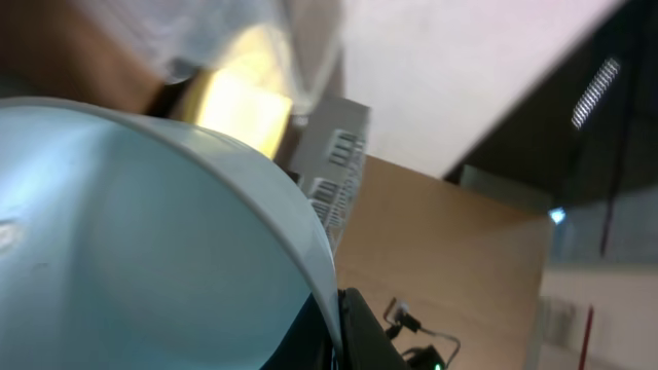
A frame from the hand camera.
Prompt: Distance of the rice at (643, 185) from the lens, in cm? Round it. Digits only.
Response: Not visible.

